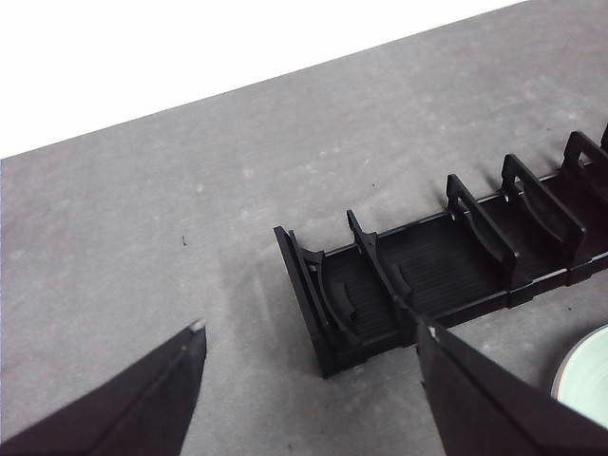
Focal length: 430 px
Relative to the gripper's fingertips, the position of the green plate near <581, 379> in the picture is lower.
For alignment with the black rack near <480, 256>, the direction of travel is right.
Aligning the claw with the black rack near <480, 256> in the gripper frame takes 17 cm right and 11 cm down.
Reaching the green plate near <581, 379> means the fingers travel 22 cm right, 17 cm down and 18 cm forward.
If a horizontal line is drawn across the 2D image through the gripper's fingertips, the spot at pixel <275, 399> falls below it.
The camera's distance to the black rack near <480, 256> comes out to 43 cm.
